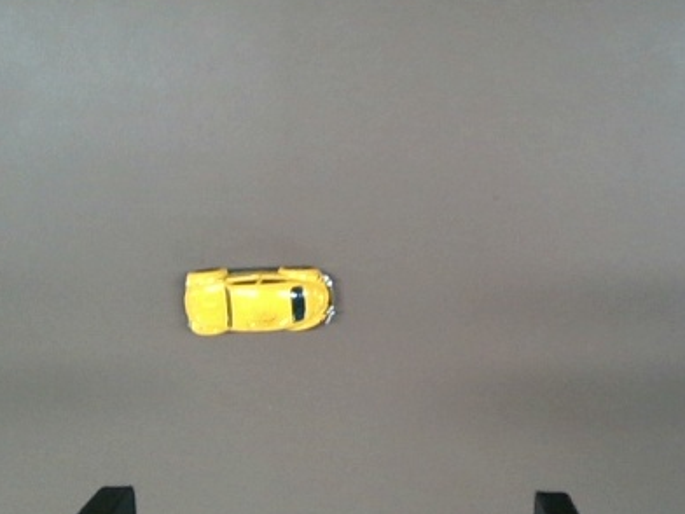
Point (x=675, y=191) is how far from the camera (inches)? Leave out the unit.
19.1
Point (x=20, y=222) is how far from the camera (inches)? Leave out the unit.
20.5
Point (x=661, y=308) is how far from the camera (inches)? Leave out the unit.
19.7
Point (x=588, y=326) is how far from the camera (inches)? Leave out the unit.
19.9
Point (x=13, y=90) is how far from the camera (inches)? Leave out the unit.
19.8
